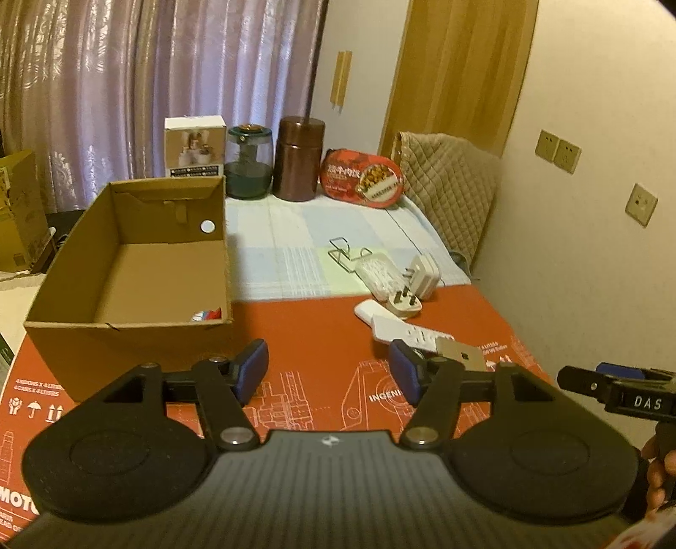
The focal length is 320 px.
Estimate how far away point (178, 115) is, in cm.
129.7
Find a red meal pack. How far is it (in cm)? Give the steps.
Position in the image: (358, 178)
Edges: (321, 170), (403, 187)
Apparent span = sqrt((403 - 321)^2 + (187 - 170)^2) = 84 px
Physical span ≈ 21.0 cm
Distance = focal length * physical span / apparent span = 320 * 21.0 / 84 = 80.0 cm
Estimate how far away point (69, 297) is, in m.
0.289
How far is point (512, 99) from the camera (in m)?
0.858
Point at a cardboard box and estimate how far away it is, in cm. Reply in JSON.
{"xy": [118, 298], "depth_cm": 40.3}
